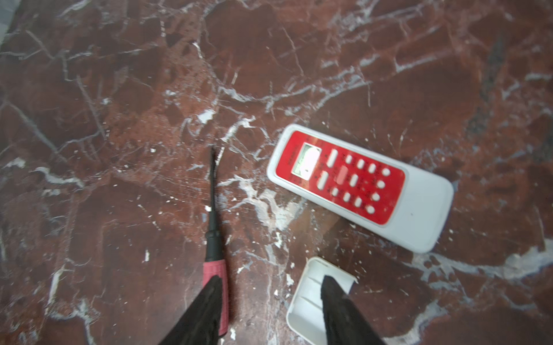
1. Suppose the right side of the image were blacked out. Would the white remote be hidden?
Yes.
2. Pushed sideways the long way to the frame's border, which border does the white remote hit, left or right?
Left.
